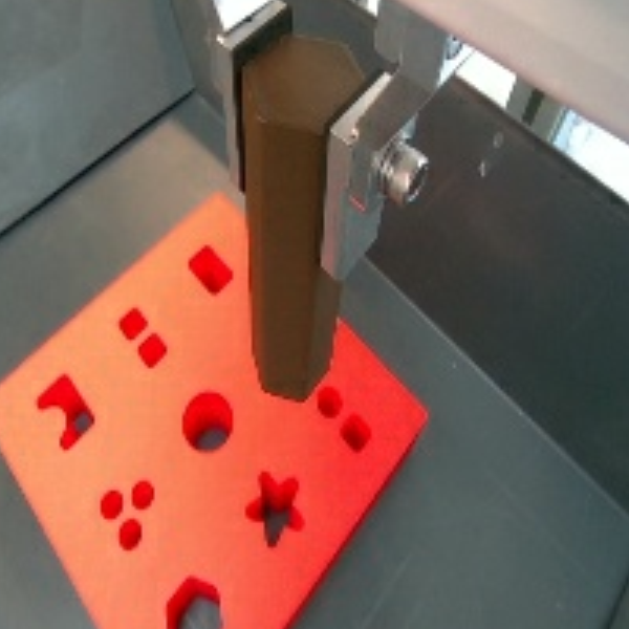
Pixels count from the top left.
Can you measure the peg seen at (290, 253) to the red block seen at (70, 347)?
Approximately 27.5 cm
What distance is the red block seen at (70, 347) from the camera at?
Approximately 35.2 cm
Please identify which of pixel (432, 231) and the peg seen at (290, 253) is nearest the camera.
The peg seen at (290, 253)
